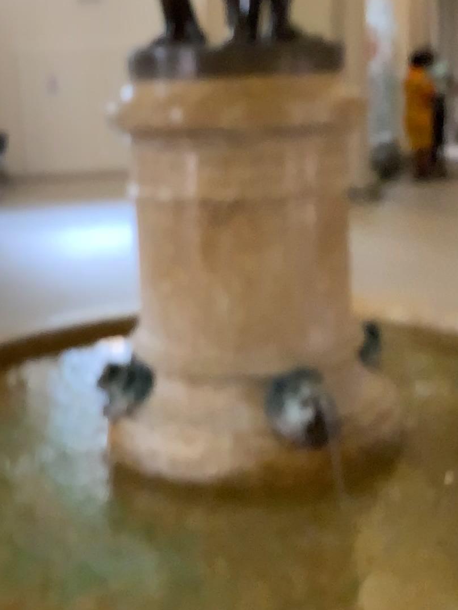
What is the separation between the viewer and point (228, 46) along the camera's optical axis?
1.75m

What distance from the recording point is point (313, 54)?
1.73m

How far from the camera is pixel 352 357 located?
2.02 metres

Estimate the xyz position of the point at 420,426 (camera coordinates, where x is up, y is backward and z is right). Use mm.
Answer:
(-255, -2026, 406)

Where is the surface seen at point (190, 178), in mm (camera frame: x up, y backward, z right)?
(236, -1723, -72)

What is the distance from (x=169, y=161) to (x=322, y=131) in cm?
29

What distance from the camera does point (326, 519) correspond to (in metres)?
1.78

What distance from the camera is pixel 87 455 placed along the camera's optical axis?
2059mm

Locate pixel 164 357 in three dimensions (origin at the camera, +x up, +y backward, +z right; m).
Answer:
(-0.10, -1.85, -0.13)

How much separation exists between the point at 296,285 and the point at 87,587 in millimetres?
661

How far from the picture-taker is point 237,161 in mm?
1700

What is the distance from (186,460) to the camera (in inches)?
69.6

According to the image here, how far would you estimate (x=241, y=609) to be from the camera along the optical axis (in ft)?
5.02

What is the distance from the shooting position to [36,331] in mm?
2731

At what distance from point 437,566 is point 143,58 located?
3.48ft

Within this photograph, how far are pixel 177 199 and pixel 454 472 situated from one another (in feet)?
2.50
